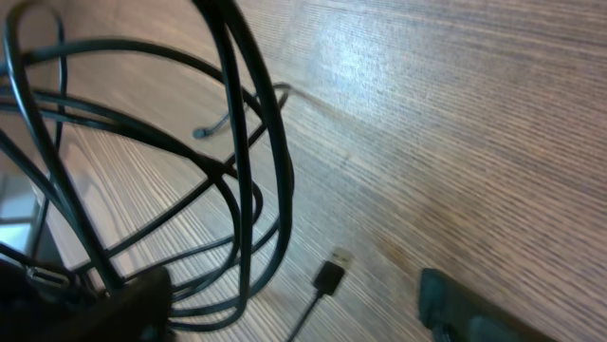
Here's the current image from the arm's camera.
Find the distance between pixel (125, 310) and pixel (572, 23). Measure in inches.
about 8.3 inches
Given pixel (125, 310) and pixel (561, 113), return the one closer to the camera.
pixel (125, 310)
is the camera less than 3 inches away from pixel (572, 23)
no
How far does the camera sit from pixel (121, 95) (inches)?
about 17.1 inches
